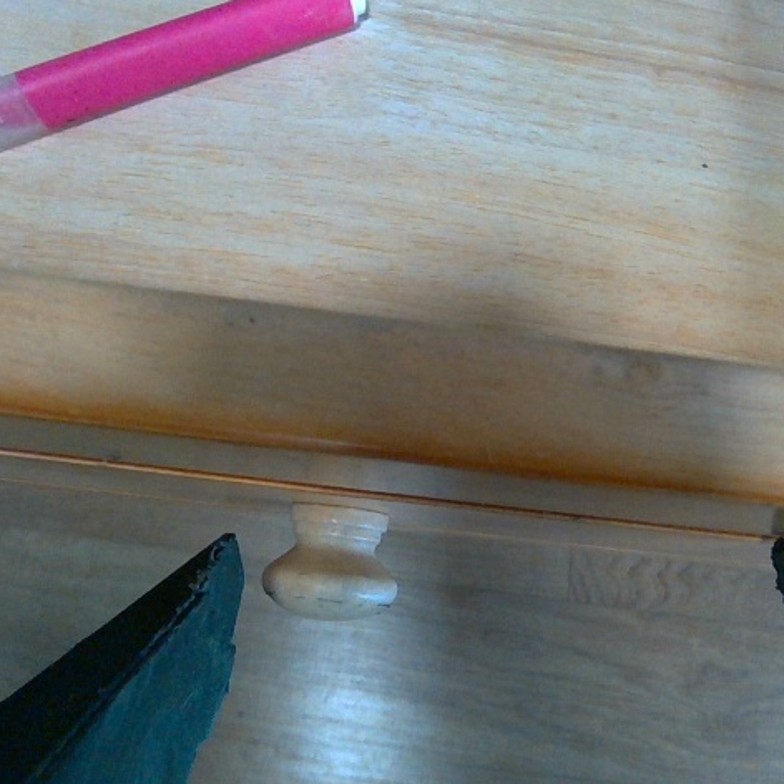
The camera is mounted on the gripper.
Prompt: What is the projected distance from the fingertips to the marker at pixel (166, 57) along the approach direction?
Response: Still 10.3 cm.

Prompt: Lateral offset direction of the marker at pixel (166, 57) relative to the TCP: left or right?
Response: Going by the photo, left.

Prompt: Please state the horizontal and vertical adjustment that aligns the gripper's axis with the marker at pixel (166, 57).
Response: Move 7.6 cm to the left and 6.2 cm up.

